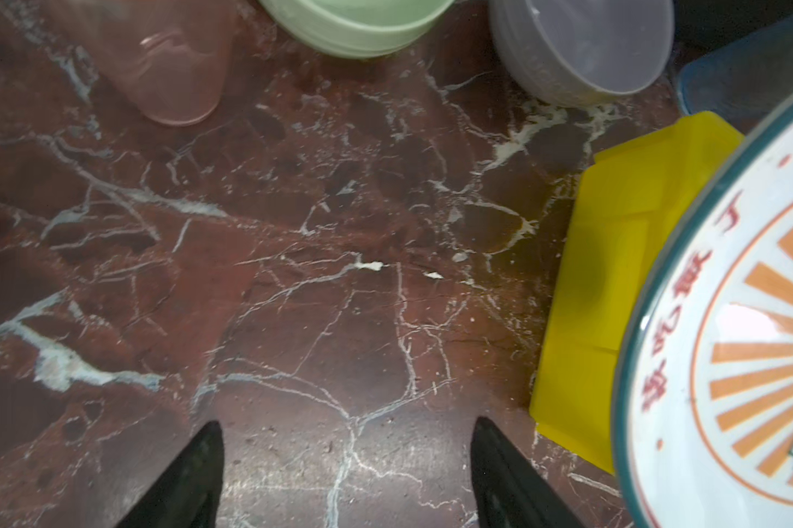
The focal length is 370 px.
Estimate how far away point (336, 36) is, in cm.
22.3
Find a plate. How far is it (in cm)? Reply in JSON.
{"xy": [743, 385], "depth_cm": 12.2}
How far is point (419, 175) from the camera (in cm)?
29.5
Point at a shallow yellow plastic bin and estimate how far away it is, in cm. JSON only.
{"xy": [644, 178], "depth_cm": 27.4}
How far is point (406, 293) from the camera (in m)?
0.280
